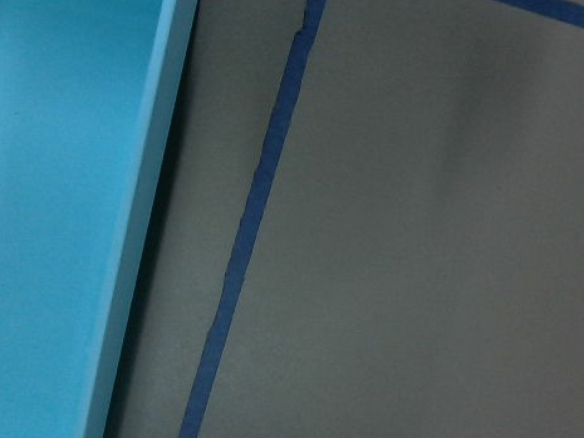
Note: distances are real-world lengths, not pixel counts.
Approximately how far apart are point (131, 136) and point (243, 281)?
9.5 centimetres

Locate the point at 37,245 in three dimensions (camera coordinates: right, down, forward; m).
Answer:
(-0.133, 0.014, 0.298)

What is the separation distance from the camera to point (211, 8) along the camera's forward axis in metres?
0.285

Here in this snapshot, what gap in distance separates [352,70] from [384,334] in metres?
0.140

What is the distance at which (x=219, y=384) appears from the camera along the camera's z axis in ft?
1.036

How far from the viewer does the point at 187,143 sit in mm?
294

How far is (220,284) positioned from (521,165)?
169 mm

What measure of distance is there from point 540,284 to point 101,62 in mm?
256

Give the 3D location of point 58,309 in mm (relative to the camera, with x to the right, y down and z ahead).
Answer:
(-124, 48, 305)

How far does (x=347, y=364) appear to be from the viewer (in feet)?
1.042

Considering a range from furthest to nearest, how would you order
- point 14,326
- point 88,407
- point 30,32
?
point 14,326 > point 30,32 > point 88,407

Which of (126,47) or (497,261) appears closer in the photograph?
(126,47)

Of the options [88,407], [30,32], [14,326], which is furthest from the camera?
[14,326]

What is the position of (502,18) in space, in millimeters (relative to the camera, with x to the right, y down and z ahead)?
(105, -100, 292)

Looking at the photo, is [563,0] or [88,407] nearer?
[88,407]

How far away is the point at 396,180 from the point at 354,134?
0.105 ft

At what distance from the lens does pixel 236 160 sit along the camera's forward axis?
0.297 m

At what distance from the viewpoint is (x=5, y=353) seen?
0.307 metres

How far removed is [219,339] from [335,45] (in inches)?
6.49

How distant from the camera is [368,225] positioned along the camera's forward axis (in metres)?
0.306

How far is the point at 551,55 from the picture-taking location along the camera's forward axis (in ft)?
0.972

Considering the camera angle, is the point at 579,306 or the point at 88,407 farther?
the point at 579,306

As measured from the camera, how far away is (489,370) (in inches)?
12.67
